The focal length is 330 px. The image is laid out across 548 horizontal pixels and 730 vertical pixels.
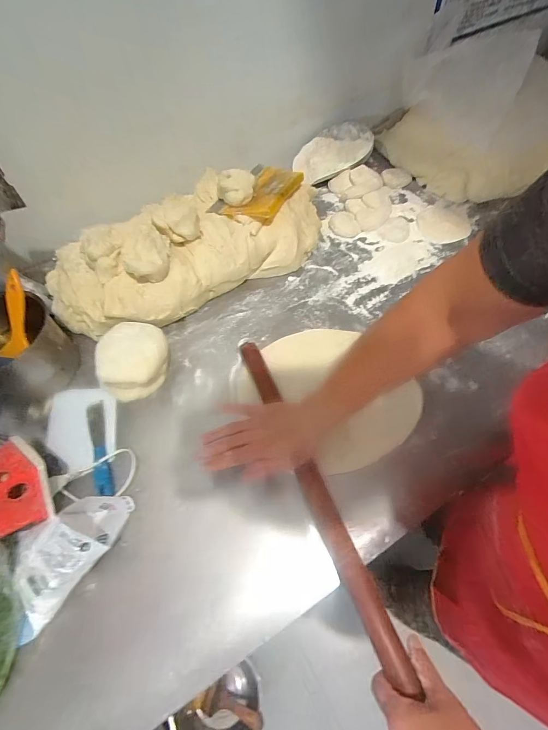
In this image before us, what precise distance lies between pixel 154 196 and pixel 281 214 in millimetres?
425

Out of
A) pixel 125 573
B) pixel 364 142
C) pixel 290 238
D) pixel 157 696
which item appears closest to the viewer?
pixel 157 696

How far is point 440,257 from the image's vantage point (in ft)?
2.147

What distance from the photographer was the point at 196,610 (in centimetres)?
38.4

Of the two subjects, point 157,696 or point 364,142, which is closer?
point 157,696

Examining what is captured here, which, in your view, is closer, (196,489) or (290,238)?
(196,489)

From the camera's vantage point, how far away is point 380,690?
31.9 centimetres

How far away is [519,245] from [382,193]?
59.4cm

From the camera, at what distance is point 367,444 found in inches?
18.39

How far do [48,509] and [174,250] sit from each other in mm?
416

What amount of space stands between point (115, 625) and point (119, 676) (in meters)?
0.045

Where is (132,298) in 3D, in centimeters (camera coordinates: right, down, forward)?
(-22.6, -10.7, 52.9)

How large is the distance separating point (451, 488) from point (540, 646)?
0.539 feet

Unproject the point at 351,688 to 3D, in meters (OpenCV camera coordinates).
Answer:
(0.196, 0.817, 0.836)

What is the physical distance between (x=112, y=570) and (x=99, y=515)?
0.067 m

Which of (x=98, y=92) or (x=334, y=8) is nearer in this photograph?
(x=98, y=92)

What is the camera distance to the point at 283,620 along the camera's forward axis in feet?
1.235

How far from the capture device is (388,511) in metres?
0.427

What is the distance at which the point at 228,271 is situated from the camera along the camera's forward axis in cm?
57.9

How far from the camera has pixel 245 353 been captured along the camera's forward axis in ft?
1.728

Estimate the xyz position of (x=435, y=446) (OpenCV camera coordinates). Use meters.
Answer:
(0.226, 0.114, 0.464)

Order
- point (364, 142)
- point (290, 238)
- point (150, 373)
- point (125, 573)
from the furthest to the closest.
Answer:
point (364, 142) → point (290, 238) → point (150, 373) → point (125, 573)

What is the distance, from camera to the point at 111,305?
52.1 centimetres
